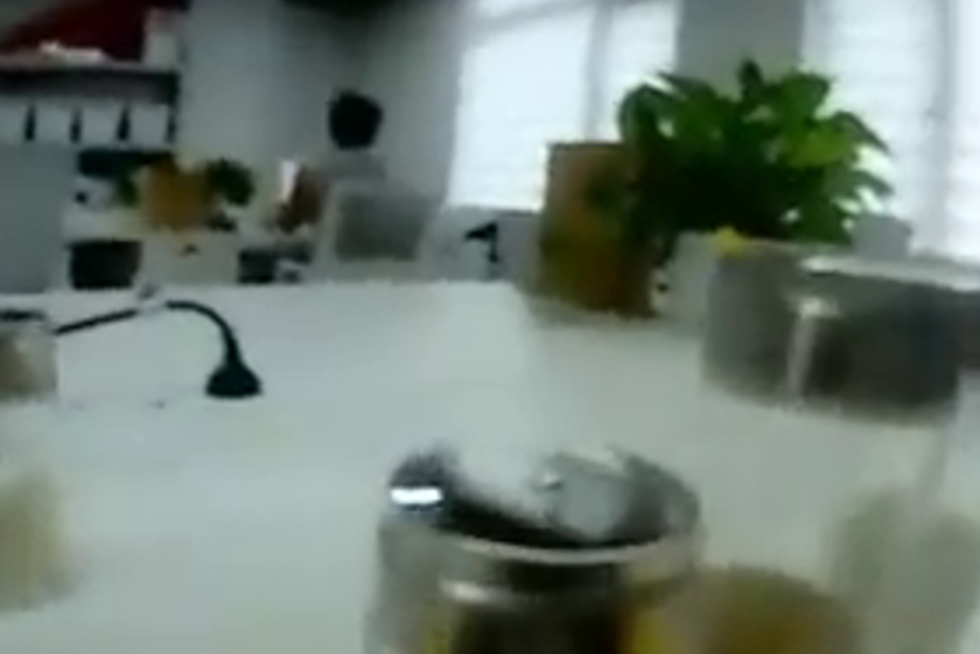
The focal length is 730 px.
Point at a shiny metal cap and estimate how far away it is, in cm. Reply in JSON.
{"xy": [530, 568], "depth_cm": 7.9}
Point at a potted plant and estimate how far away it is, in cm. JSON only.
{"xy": [757, 159], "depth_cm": 83.6}
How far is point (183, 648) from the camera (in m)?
0.180
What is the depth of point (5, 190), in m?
1.362
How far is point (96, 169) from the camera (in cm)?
408.0
